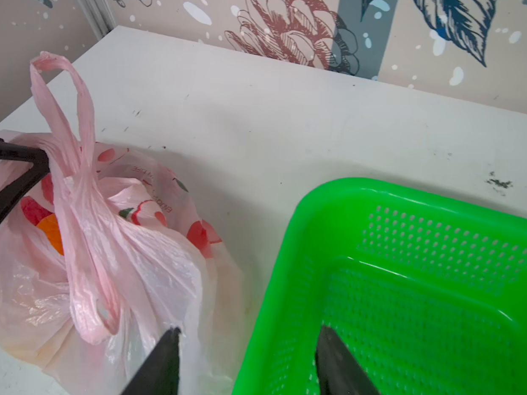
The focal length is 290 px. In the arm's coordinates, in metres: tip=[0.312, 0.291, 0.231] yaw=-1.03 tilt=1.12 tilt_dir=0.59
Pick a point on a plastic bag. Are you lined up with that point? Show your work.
Plastic bag: pixel (79, 310)
Going straight down, the gripper lands at: (267, 378)
Offset right in the image ≈ -0.129 m
Offset up in the image ≈ 0.037 m
Image right, in the arm's axes = (cos(yaw), sin(yaw)) = (cos(-1.03), sin(-1.03)) = (0.515, -0.857)
Image up, in the arm's axes = (-sin(yaw), cos(yaw)) = (0.857, 0.515)
Move = offset right × image right + offset up × image up = -0.129 × (0.515, -0.857) + 0.037 × (0.857, 0.515) = (-0.035, 0.130) m
Target = tip + move = (0.312, 0.291) + (-0.035, 0.130) = (0.277, 0.421) m
Distance to move = √((-0.035)² + 0.130²) = 0.135 m
Lined up (within 0.02 m)? 0.135 ≥ 0.02, so no
